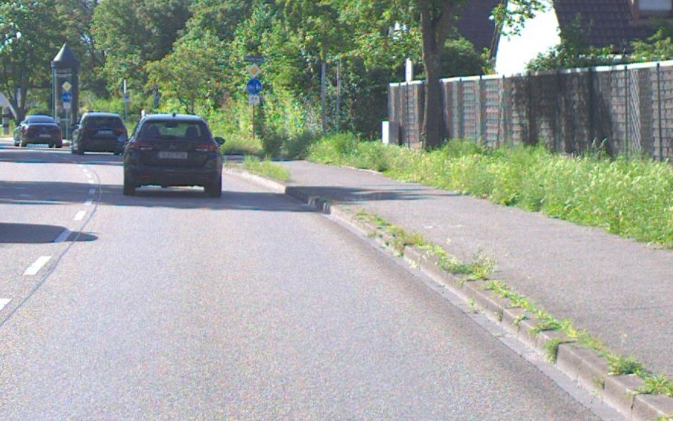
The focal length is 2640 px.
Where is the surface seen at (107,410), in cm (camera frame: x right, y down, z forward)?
(-120, 104, 1378)

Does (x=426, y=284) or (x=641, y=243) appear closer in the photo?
(x=426, y=284)

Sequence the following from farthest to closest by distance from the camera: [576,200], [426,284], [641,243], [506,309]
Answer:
[576,200] → [641,243] → [426,284] → [506,309]

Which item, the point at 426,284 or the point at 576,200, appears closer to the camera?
the point at 426,284

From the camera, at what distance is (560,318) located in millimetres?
18594

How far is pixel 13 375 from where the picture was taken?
1542 centimetres

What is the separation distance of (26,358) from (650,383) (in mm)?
4186

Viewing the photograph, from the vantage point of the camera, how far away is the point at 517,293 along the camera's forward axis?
70.0ft

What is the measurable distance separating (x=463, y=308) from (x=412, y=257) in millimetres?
7489

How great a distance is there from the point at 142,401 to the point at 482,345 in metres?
4.63

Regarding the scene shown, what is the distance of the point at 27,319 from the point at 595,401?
580 centimetres

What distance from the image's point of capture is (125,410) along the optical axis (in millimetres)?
13777

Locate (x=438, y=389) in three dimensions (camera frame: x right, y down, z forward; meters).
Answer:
(0.59, 1.03, 15.43)

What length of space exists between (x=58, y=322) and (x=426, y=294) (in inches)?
191

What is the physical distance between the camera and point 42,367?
52.4 ft

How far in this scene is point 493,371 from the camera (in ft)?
54.1

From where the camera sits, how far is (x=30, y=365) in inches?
630

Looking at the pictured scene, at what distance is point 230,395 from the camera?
48.3 ft

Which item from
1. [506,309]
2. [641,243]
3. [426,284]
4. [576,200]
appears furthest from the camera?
[576,200]

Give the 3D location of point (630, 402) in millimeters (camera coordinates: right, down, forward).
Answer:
(1570, 1015, 14204)

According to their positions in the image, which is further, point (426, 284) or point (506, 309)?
point (426, 284)

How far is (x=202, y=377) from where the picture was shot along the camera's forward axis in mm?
15571

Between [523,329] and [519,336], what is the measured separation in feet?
1.05
